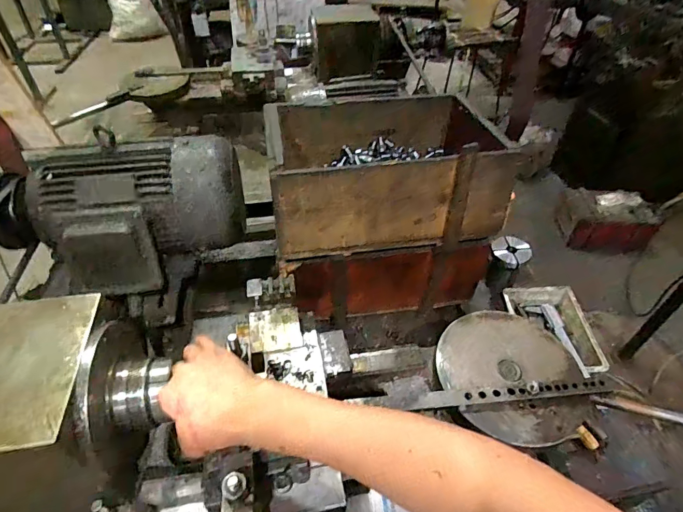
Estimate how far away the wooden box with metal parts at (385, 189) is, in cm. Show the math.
Endpoints: (269, 183), (520, 163)
True span ≈ 41.5 cm
Span in the image = √((520 - 269)² + (183 - 163)²) = 252 px
Focal length ≈ 420 px
Distance = focal length × true span / span in the image = 420 × 41.5 / 252 = 69.2 cm
